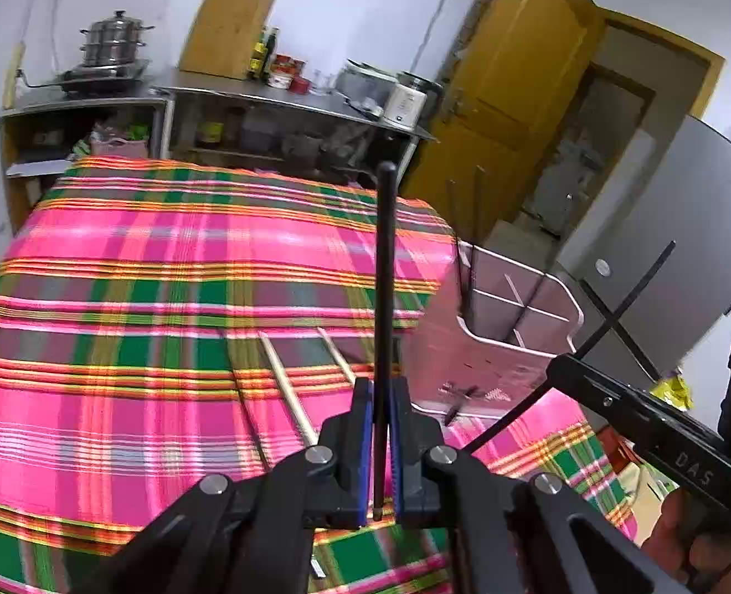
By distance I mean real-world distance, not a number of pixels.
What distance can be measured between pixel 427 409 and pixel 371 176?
5.081 ft

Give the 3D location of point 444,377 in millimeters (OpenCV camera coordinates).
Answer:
(72, 73, 300)

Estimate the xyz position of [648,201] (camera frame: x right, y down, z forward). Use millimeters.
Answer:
(942, -325, 814)

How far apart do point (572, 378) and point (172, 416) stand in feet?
0.917

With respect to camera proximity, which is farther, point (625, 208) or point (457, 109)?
point (625, 208)

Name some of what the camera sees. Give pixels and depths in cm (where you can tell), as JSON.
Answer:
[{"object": "holder", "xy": [494, 356], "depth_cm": 27.8}, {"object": "thin black chopstick", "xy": [385, 273]}]

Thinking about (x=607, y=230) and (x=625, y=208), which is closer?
(x=625, y=208)

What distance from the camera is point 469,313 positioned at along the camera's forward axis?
0.276 meters

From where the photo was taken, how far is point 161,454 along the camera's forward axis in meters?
0.204

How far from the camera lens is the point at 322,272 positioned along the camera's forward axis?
0.421 metres

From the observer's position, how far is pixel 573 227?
8.716 ft

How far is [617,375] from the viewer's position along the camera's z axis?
918mm

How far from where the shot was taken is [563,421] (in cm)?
37.1

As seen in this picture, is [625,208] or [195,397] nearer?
[195,397]

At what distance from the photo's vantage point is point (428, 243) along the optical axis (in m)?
0.598

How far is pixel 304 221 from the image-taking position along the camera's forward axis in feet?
1.642

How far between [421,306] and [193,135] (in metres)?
1.359

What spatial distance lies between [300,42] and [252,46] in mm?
240
